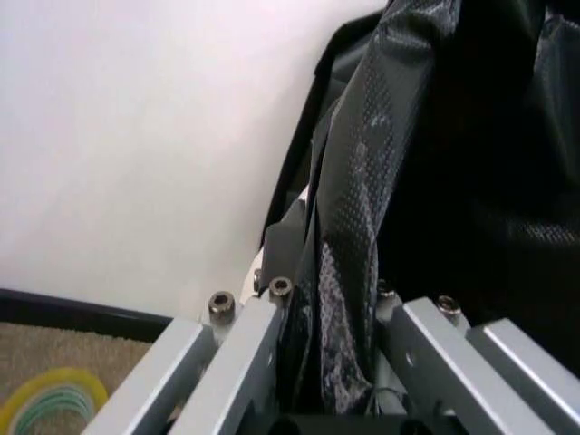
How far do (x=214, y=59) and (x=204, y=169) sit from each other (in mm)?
110

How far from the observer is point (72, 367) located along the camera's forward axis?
17.42 inches

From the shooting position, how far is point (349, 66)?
327mm

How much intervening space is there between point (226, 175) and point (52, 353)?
34.0 cm

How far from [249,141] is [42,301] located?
1.204 ft

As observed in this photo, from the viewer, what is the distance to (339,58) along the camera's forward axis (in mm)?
327

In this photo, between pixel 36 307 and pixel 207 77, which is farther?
pixel 36 307

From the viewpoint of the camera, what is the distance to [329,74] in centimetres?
33.8

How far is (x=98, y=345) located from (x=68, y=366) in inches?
1.72

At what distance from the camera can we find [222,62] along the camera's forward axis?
1.115 ft

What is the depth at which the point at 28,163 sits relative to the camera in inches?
13.80

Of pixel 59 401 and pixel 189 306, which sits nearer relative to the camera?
pixel 59 401

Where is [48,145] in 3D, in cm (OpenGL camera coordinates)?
(-28.5, 6.5, -34.6)

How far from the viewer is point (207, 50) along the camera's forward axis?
33.1 centimetres

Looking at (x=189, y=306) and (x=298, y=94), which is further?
(x=189, y=306)

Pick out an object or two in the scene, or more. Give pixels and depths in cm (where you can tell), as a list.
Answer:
- tape roll (50, 399): 38.7 cm
- crinkled film (349, 226)

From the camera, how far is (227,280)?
492 millimetres

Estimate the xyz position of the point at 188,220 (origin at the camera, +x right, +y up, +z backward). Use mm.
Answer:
(-144, -3, -427)
